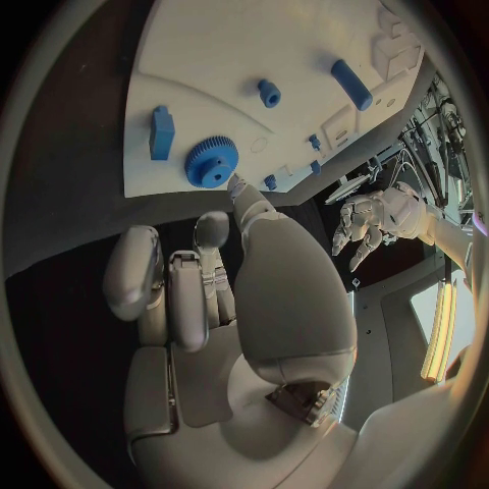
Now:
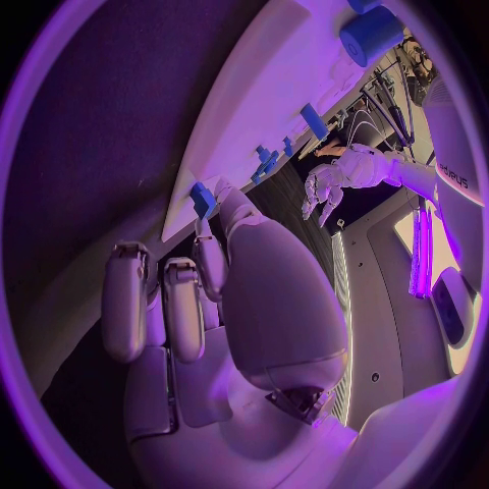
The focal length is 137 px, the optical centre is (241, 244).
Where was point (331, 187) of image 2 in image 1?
[369, 226]
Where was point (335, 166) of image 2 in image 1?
[377, 201]
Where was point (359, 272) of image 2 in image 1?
[365, 339]
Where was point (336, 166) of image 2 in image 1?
[378, 202]
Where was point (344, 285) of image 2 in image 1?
hidden
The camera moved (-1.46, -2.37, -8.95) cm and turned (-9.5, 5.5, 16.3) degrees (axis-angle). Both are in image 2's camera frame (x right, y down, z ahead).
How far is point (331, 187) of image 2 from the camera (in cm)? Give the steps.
In image 1: (369, 226)
Lens distortion: too large to triangulate
Depth by eye ≈ 32.2 cm
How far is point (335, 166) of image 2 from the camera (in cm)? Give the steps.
In image 1: (377, 201)
Lens distortion: too large to triangulate
Depth by eye ≈ 31.2 cm
